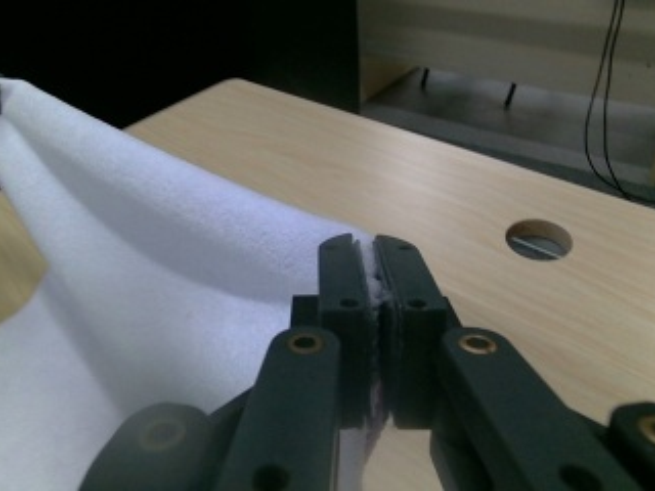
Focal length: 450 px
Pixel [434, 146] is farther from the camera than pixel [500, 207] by 3 inches.
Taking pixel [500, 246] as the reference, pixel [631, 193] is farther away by 38 inches.
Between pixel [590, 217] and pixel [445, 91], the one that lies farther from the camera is pixel [445, 91].
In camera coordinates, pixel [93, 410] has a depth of 12 inches.
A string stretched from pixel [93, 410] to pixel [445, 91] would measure 77 inches.
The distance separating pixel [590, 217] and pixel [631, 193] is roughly 47 inches.
